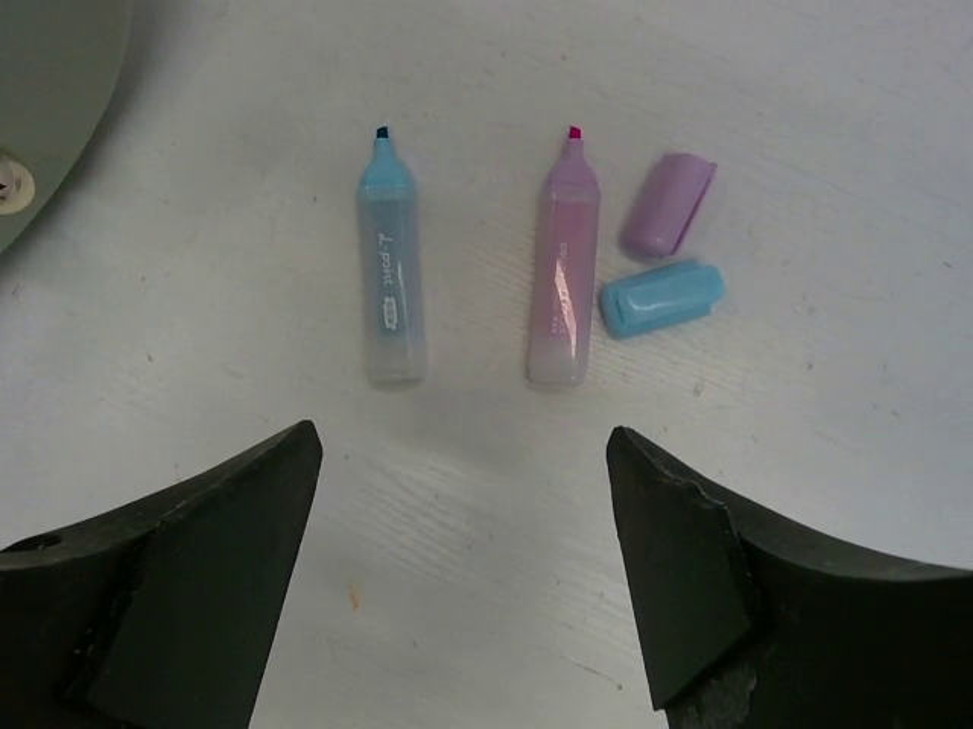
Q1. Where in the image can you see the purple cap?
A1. <669, 204>

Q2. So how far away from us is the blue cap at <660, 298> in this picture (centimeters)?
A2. 23.2

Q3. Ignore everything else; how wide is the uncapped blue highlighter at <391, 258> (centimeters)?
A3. 2.4

